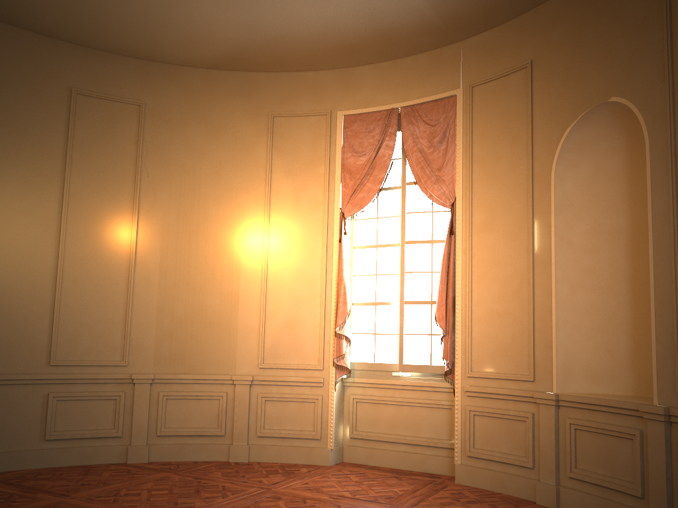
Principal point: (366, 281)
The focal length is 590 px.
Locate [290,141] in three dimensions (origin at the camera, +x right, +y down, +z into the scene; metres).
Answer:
(-0.84, -1.55, 6.48)

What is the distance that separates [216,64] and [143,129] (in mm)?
1072

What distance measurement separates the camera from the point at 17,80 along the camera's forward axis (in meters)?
5.72

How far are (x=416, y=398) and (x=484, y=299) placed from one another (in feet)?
4.29

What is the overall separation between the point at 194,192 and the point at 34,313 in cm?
198

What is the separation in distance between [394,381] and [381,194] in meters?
2.02

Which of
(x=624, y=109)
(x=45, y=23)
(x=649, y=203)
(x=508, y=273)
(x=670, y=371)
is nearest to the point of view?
(x=670, y=371)

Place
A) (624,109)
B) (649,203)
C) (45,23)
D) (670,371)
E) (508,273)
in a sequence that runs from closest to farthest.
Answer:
1. (670,371)
2. (649,203)
3. (624,109)
4. (508,273)
5. (45,23)

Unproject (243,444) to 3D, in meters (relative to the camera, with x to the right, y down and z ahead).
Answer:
(-1.28, 1.70, 6.10)

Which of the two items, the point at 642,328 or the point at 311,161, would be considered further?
the point at 311,161

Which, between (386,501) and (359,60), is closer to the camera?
(386,501)

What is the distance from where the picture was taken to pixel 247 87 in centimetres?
657

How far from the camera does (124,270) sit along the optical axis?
6099 mm

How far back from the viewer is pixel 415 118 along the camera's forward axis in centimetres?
605

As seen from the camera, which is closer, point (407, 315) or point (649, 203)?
point (649, 203)

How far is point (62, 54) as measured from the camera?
599 centimetres

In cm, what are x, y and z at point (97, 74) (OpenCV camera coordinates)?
(-281, -217, 615)

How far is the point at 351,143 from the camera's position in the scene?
248 inches

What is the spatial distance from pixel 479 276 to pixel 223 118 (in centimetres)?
334

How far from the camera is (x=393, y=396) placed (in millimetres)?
6053

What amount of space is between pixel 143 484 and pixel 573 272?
4.08 metres

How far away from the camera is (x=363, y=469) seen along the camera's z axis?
19.2ft

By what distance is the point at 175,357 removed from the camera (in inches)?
243
